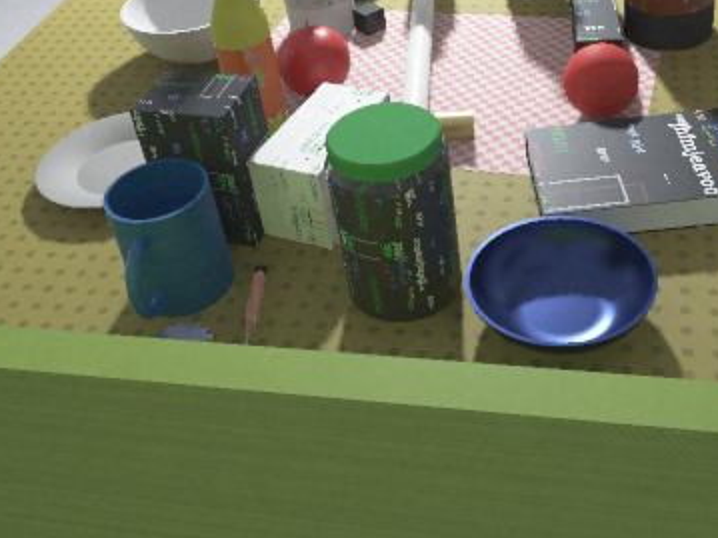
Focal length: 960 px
Comparing the spot at pixel (615, 385) and the bowl at pixel (561, 285), the smaller distance from the camera belongs to the spot at pixel (615, 385).
The spot at pixel (271, 113) appears at a camera distance of 88 cm.
In camera coordinates, the bottle at pixel (247, 39) has a depth of 83 cm.
